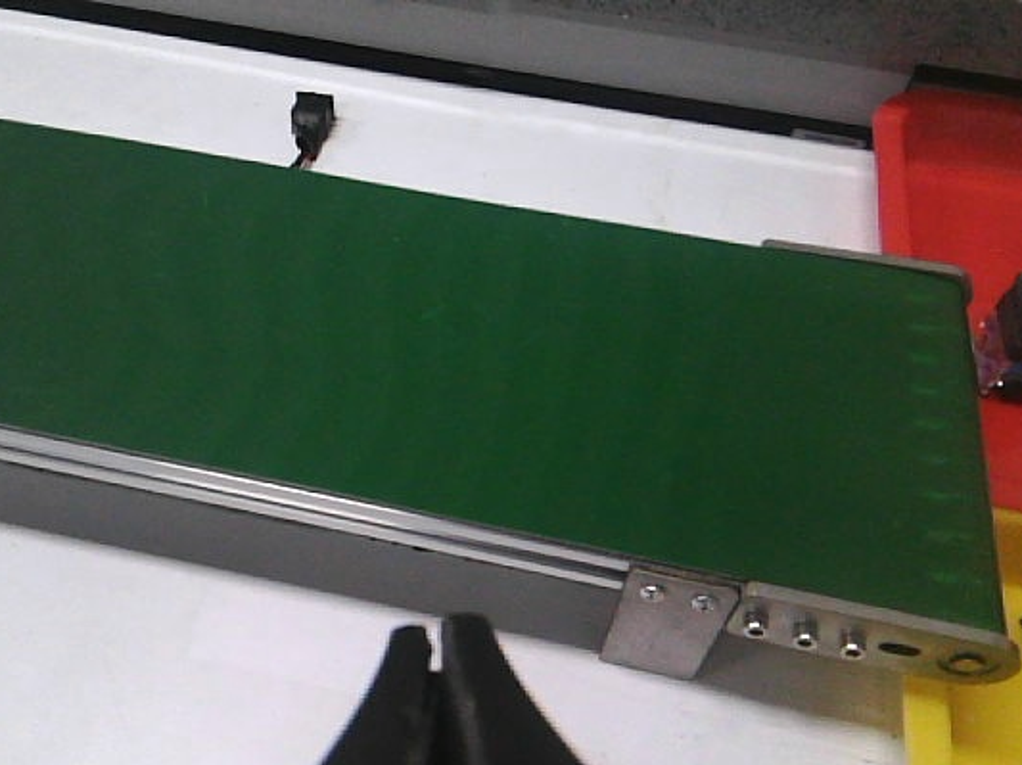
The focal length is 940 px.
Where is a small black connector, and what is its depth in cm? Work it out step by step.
Location: (315, 106)
Edges: (313, 92), (313, 160)
Size in pixels = 160 - 92 = 68 px
True size ≈ 3.8 cm
Distance from the camera = focal length · true size / size in pixels = 940 · 3.8 / 68 = 52.5 cm
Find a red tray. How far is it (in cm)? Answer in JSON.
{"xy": [963, 158], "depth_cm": 49.7}
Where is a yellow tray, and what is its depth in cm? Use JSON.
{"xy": [976, 739], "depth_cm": 32.7}
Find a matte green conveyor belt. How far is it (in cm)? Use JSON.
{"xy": [639, 394], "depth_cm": 32.7}
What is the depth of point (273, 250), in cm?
36.5
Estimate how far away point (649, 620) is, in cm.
31.0
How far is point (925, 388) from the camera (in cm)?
32.9
